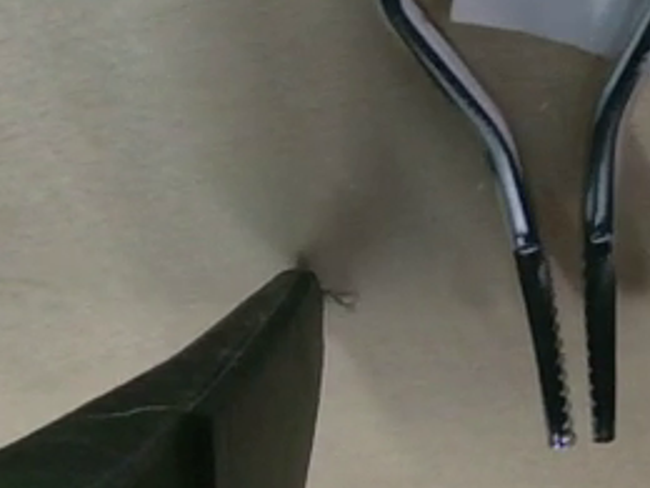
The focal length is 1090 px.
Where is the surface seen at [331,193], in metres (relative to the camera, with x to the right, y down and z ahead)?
(0.001, -0.007, 0.143)

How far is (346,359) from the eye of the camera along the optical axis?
6.50 inches

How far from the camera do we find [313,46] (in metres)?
0.127

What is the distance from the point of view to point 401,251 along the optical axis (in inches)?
5.86

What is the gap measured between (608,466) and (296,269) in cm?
6.7

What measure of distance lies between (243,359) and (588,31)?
5.2cm

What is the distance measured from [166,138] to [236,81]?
13 millimetres

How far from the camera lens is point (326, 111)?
133mm

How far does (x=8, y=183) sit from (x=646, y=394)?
3.81 inches

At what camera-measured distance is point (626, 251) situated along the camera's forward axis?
5.71 inches

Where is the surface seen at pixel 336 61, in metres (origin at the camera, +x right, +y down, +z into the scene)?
(0.002, -0.021, 0.128)

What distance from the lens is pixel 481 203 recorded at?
0.142 metres

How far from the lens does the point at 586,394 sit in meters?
0.166

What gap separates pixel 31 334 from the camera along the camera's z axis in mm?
167

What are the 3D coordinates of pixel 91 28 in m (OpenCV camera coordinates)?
(-0.026, -0.025, 0.128)

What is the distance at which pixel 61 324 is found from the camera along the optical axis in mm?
164

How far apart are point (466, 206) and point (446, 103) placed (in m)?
0.017

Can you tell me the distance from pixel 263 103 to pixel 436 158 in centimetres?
2.2
